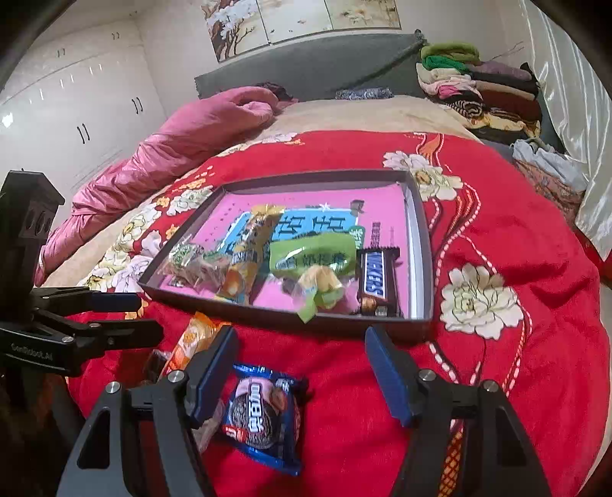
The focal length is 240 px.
- Depth check: which is nearer the camera, the spot at pixel <330, 375> or the blue Oreo packet at <264, 413>?
- the blue Oreo packet at <264, 413>
- Depth check: which is nearer the camera, the spot at pixel <292, 117> or the spot at pixel <341, 453>?
- the spot at pixel <341, 453>
- Depth check: which is nearer the camera, the spot at pixel <406, 230> or the spot at pixel <364, 94>?
- the spot at pixel <406, 230>
- Depth check: which is nearer the camera, the spot at pixel <474, 377> or the spot at pixel <211, 396>?
- the spot at pixel <211, 396>
